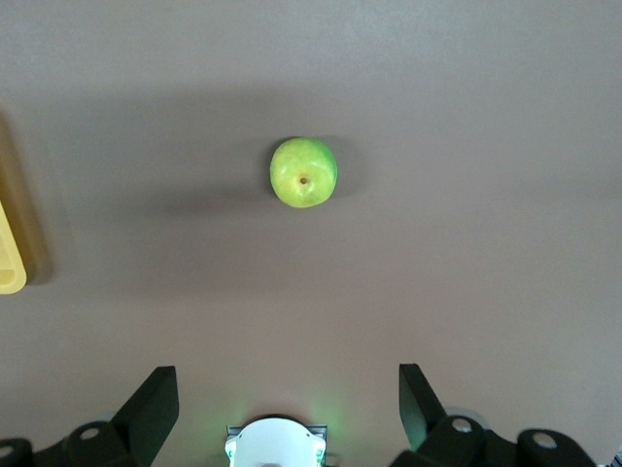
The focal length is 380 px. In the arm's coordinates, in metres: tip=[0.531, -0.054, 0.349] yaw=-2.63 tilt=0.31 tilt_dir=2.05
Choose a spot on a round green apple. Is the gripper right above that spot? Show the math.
Round green apple: at (303, 165)
Spot straight below the gripper: (302, 181)
Gap right in the picture ≈ 0.002 m
Gap up in the picture ≈ 0.018 m
Picture right, in the arm's axes = (cos(yaw), sin(yaw)) = (cos(-2.63), sin(-2.63)) = (-0.872, -0.490)
Picture up, in the arm's axes = (-sin(yaw), cos(yaw)) = (0.490, -0.872)
Move = gap right * picture right + gap up * picture up = 0.002 * (-0.872, -0.490) + 0.018 * (0.490, -0.872) = (0.007, -0.017) m
New position = tip + move = (0.531, -0.054) + (0.007, -0.017) = (0.538, -0.071) m
Length of the move = sqrt(0.007^2 + (-0.017)^2) = 0.018 m
Lined up (within 0.02 m)? 0.018 < 0.02, so yes
